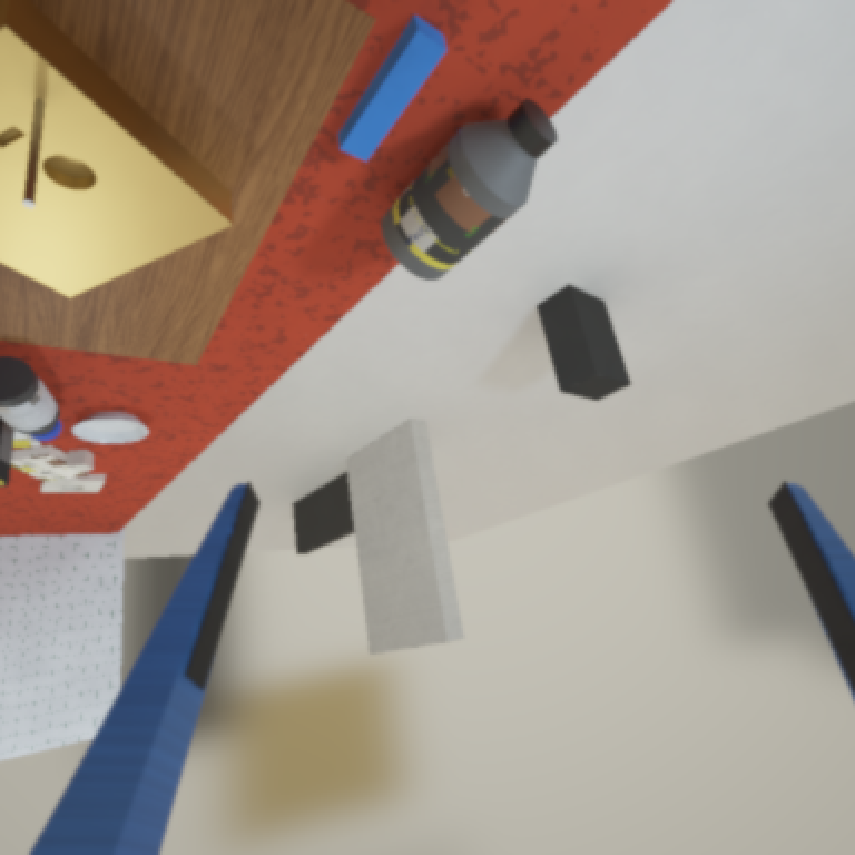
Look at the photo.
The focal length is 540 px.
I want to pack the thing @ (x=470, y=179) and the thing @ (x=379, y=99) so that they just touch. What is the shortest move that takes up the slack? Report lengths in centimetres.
About 3.3cm
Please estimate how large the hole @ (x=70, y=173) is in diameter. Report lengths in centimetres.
About 2.4cm
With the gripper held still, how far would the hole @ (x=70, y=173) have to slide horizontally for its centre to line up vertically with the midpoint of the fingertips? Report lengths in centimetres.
About 21.7cm
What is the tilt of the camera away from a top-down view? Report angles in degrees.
About 70 degrees
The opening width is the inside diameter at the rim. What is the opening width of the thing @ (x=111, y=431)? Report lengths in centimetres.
About 7.1cm
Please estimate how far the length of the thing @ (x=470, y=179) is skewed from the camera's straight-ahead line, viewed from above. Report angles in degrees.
About 42 degrees
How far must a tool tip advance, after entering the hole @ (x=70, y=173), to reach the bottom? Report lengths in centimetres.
About 0.9cm
